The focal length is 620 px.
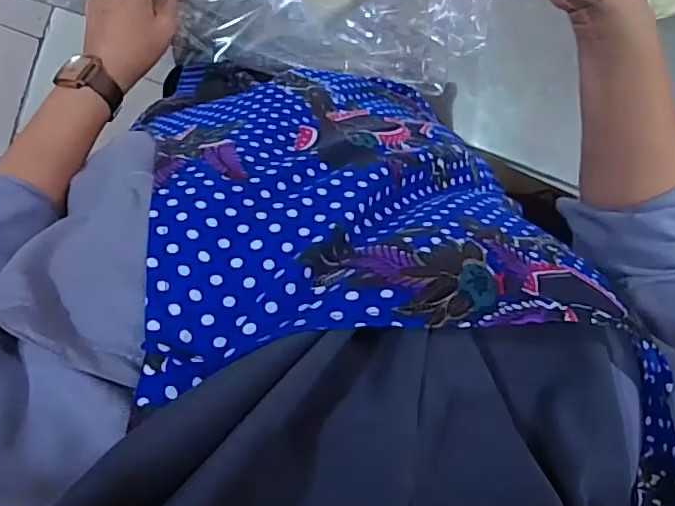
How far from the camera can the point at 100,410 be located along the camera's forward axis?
0.181 metres

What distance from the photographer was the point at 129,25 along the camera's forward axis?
1.406 ft

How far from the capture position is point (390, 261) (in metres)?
0.218

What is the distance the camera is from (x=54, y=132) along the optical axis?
410 millimetres

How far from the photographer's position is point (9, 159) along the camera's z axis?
39.7cm
